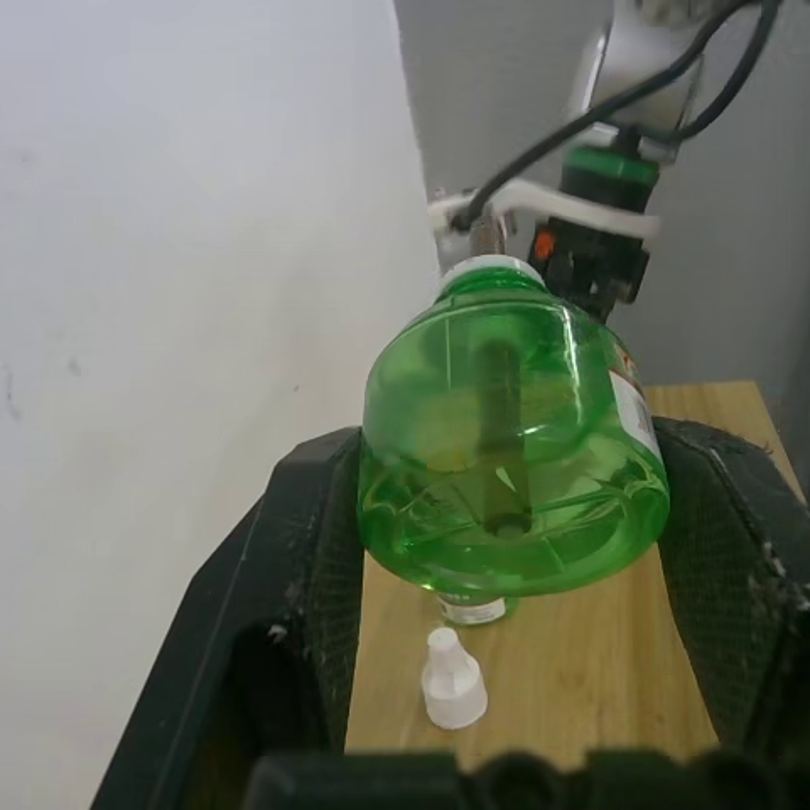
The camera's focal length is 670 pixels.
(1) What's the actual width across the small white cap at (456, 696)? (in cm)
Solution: 2.6 cm
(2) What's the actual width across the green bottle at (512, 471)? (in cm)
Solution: 3.9 cm
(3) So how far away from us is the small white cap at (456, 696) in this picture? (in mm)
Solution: 289 mm
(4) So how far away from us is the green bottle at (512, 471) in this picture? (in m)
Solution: 0.082 m
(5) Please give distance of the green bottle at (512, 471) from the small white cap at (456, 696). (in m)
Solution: 0.238 m
